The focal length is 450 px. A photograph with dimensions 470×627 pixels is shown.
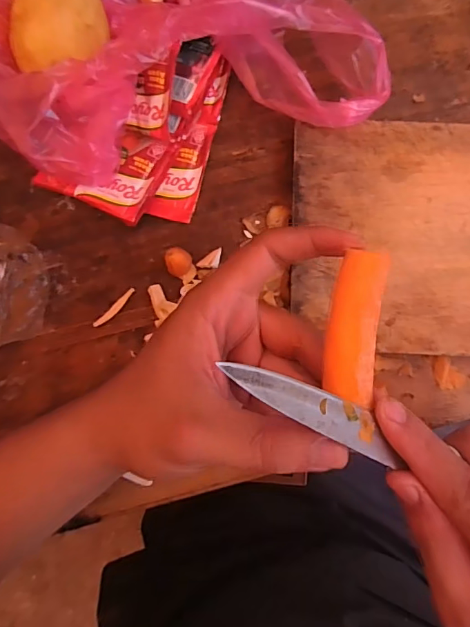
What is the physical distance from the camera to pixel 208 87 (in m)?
0.315

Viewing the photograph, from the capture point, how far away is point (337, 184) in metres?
0.297

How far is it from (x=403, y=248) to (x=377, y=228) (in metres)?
0.022

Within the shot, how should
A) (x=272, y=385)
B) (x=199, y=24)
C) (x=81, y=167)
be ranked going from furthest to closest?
(x=81, y=167), (x=199, y=24), (x=272, y=385)

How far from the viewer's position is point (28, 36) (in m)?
0.267

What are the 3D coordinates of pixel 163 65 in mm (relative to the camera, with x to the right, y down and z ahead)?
(-48, -169, 285)

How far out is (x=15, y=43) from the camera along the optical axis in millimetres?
273

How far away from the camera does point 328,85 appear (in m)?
0.322

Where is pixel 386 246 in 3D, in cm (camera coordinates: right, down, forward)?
(10.4, -4.8, 29.2)

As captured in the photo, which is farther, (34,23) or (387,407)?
(34,23)

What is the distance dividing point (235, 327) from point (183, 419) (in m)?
0.050

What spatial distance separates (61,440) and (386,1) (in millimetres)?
383

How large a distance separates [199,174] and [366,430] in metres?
0.214

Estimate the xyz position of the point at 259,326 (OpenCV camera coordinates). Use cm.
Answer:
(1.3, 0.4, 22.9)

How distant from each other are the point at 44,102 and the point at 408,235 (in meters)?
0.250

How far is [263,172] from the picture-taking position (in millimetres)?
317

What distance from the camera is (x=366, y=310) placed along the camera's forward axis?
19.0cm

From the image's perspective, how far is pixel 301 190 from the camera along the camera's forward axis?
0.300 m

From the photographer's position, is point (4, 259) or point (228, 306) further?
point (4, 259)

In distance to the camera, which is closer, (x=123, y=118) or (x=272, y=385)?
(x=272, y=385)

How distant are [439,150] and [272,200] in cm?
12.4

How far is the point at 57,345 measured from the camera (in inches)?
12.47

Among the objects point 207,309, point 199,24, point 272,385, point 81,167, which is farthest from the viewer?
point 81,167
